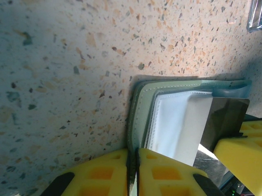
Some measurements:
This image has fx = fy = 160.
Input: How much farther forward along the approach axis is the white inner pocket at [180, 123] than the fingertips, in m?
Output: 0.021
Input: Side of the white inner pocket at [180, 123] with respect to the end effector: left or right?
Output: right
